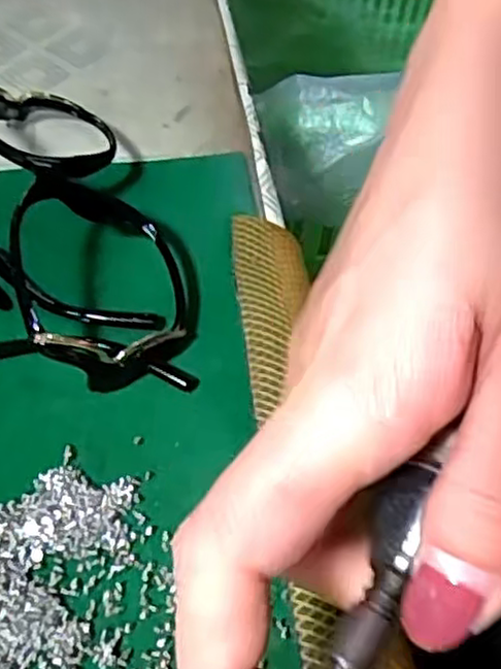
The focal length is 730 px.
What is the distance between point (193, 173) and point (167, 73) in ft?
0.229

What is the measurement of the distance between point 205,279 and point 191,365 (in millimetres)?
38

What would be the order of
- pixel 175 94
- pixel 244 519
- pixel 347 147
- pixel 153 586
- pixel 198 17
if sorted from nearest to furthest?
pixel 244 519 < pixel 153 586 < pixel 175 94 < pixel 198 17 < pixel 347 147

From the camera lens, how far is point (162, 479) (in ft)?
0.719

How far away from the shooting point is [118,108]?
321 mm

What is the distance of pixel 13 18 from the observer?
361 millimetres

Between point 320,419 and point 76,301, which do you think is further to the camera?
point 76,301

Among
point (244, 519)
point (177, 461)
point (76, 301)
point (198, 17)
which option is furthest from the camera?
point (198, 17)

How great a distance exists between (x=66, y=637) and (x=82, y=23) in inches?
11.49

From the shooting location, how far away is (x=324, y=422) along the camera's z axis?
13.2 centimetres

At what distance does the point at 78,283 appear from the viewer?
261 millimetres

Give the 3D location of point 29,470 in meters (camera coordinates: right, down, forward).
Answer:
(-0.065, 0.040, 0.217)

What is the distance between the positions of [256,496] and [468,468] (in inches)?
1.52

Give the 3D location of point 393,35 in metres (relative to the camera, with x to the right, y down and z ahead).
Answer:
(0.171, -0.359, 0.873)

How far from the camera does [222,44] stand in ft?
1.179

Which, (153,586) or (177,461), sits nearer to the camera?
(153,586)

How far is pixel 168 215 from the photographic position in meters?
0.282

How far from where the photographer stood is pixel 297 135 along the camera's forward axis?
1.404 ft

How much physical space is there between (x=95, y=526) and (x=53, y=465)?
24 millimetres

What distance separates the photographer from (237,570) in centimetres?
12.8

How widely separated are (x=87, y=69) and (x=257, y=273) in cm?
14.5

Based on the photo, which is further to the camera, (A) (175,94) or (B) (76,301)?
(A) (175,94)

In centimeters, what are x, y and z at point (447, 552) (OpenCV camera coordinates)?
(3.7, 4.0, 13.7)
